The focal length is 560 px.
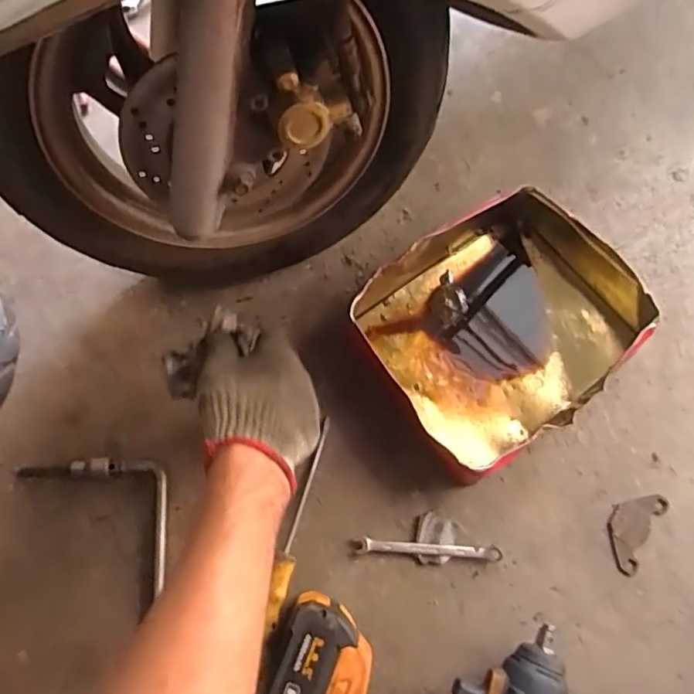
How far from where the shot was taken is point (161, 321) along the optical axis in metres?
0.602

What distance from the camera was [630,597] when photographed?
54.3 centimetres

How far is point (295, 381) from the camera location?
0.410 metres

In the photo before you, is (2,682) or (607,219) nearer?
(2,682)

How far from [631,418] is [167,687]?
518mm

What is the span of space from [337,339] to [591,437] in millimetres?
286

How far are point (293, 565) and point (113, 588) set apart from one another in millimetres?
165

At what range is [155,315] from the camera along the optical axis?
1.979 feet

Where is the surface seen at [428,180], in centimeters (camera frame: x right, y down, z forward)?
(9.8, -20.0, 67.8)

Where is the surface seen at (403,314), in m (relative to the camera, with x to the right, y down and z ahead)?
(0.062, -0.036, 0.620)

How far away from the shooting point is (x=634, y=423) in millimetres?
594

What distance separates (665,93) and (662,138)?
0.078m

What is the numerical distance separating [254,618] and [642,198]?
651 millimetres

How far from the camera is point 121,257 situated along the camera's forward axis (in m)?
0.541

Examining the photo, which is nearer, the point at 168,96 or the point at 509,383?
the point at 168,96

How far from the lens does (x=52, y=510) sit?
21.41 inches

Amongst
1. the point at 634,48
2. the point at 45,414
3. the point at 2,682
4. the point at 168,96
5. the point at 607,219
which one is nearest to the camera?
the point at 168,96

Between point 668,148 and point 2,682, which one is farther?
point 668,148

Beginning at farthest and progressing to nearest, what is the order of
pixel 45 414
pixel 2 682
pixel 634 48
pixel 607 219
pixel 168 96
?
pixel 634 48 → pixel 607 219 → pixel 45 414 → pixel 2 682 → pixel 168 96

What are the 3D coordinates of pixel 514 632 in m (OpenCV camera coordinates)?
(0.156, 0.266, 0.526)

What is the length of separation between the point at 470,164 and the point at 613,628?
52.5 centimetres

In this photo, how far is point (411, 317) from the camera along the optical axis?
621 millimetres

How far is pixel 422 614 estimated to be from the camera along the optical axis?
533mm
